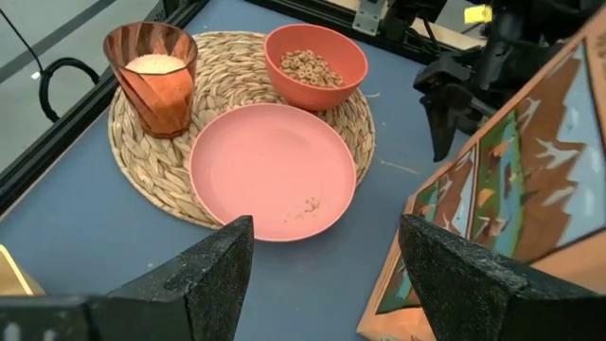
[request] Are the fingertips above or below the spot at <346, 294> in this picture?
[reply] above
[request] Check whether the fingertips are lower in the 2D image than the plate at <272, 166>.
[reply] yes
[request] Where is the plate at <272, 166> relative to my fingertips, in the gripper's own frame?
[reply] 2.2 inches left; 2.9 inches down; 11.2 inches forward
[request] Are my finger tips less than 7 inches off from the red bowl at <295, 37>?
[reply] no
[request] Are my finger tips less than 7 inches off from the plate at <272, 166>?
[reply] no
